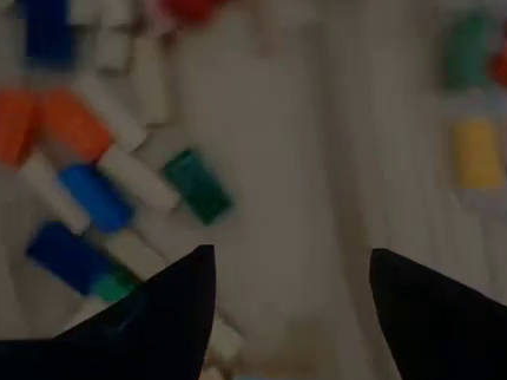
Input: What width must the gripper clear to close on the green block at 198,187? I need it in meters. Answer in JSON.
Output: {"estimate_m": 0.035}
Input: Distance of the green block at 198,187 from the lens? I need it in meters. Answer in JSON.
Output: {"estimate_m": 0.333}
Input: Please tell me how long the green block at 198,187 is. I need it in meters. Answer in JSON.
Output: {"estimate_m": 0.066}
